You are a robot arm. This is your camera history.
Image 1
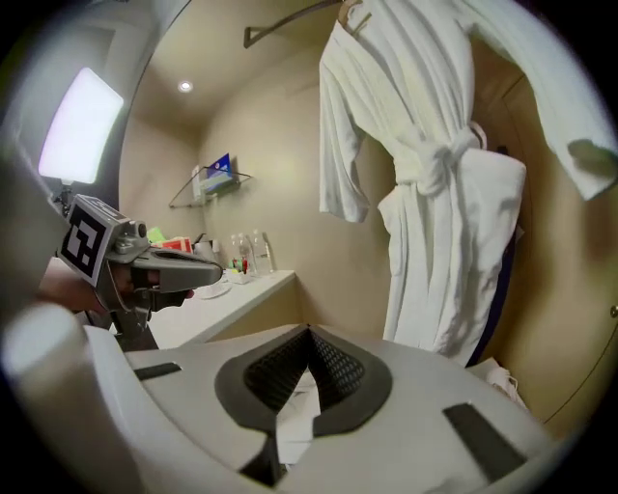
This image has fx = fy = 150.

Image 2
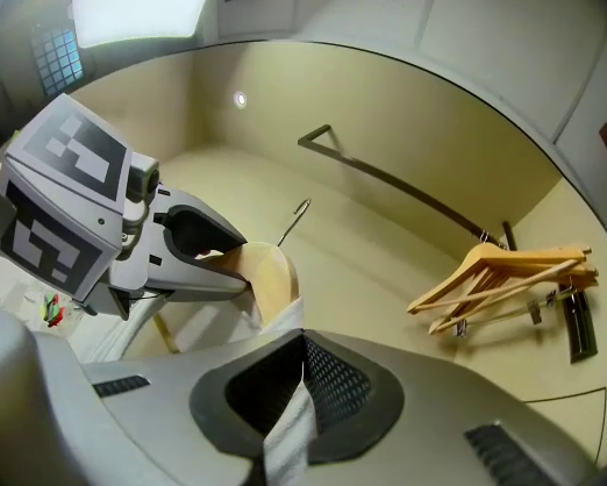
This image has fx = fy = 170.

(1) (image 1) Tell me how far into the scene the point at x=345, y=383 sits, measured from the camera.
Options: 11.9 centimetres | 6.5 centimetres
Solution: 6.5 centimetres
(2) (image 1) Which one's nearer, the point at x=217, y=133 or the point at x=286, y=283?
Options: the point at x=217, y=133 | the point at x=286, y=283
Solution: the point at x=286, y=283
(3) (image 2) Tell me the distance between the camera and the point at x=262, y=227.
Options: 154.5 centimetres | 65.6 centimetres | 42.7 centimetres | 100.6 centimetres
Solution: 65.6 centimetres
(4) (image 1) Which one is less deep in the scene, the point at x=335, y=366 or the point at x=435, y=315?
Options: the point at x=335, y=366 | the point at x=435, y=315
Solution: the point at x=335, y=366
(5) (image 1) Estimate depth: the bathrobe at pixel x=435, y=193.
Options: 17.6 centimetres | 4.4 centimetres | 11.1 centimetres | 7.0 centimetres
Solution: 17.6 centimetres
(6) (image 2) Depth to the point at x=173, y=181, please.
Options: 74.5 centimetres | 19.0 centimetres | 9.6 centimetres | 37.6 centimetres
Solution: 74.5 centimetres
